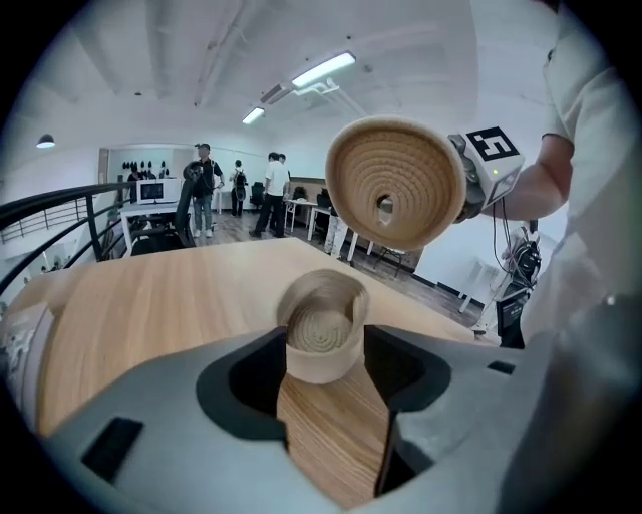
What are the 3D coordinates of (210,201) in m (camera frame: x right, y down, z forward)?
(-2.028, -0.959, 2.290)

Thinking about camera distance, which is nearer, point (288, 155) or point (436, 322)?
point (436, 322)

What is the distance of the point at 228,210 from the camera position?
4647 mm

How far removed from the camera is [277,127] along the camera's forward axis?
4398mm

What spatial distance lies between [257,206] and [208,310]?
5971 millimetres

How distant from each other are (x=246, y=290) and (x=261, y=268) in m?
0.113

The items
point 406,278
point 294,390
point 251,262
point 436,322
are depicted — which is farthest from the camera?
point 406,278

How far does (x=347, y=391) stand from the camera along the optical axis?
165mm

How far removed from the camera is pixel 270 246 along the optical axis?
602 millimetres

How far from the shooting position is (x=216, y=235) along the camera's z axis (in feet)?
8.445

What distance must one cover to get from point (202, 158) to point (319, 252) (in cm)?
288.5

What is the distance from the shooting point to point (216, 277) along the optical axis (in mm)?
337

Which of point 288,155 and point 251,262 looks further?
point 288,155

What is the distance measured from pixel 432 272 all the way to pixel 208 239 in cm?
399.6

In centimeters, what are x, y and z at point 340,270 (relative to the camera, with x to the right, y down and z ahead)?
(6.3, 5.6, 51.7)

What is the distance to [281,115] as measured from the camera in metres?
3.565

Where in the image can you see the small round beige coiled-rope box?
(322, 337)

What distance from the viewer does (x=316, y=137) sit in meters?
3.484
